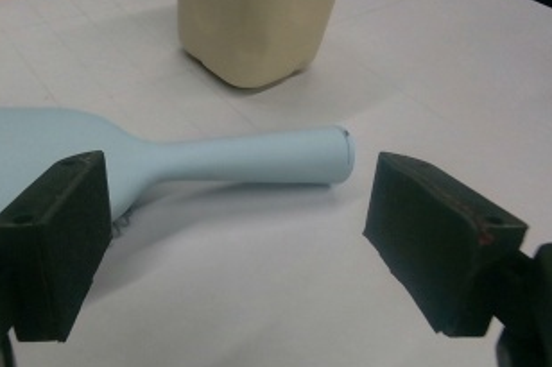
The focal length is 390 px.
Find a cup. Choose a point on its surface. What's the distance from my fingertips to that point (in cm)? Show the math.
Where the fingertips would meet: at (237, 185), depth ≈ 10.8 cm
Cup: at (257, 29), depth ≈ 21.6 cm
Forward = object depth − fingertip depth = 21.6 − 10.8 = 10.8 cm
Right of the fingertips ≈ 1.6 cm
Down from the fingertips ≈ -9.2 cm
Total distance = √(forward² + right² + down²) = √(10.8² + 1.6² + (-9.2)²) = 14.3 cm
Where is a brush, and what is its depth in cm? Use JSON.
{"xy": [20, 163], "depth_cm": 14.7}
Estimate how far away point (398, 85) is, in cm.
28.6
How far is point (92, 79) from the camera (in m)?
0.25
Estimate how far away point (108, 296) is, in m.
0.16
